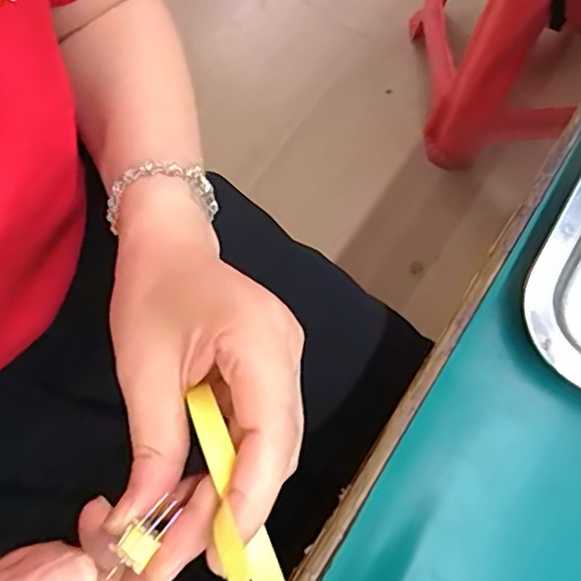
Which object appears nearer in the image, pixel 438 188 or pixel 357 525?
pixel 357 525

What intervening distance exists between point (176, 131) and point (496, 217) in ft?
2.72

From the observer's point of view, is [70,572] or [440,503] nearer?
[70,572]

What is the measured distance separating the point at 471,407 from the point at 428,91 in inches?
36.14

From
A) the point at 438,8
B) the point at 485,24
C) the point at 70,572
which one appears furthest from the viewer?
the point at 438,8

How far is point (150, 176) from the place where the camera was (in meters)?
0.28

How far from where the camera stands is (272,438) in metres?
0.20

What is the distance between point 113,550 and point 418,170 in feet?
3.23

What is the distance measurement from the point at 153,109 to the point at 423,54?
2.947 ft

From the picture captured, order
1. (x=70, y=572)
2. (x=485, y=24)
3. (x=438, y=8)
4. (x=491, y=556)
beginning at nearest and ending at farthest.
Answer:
(x=70, y=572), (x=491, y=556), (x=485, y=24), (x=438, y=8)

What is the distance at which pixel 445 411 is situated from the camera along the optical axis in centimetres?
27.3

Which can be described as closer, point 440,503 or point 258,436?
point 258,436

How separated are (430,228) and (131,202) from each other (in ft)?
2.74

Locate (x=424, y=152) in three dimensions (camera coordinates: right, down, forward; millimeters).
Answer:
(251, -259, 1082)

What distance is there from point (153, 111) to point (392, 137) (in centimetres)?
88.7

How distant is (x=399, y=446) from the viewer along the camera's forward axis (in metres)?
0.27

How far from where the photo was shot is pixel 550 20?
75.8 centimetres

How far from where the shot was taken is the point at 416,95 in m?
1.09

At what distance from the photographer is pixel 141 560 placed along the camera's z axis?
8.00 inches

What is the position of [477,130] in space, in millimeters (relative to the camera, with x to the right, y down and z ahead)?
(329, -282, 1008)

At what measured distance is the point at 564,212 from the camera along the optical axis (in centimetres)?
27.1

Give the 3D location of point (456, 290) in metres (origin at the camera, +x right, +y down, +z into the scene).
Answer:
(0.288, -0.001, 1.023)

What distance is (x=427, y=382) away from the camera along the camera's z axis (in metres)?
0.28
